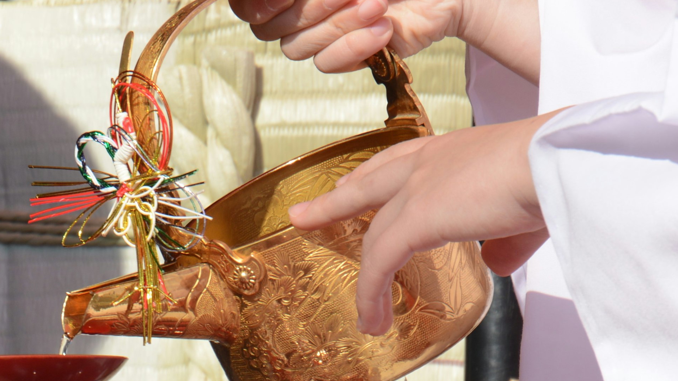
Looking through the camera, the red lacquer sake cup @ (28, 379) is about 97.8 centimeters away.
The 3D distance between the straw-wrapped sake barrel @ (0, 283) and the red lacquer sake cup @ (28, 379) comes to 38.3 centimeters.
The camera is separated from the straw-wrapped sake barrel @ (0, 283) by 135.4 centimeters.
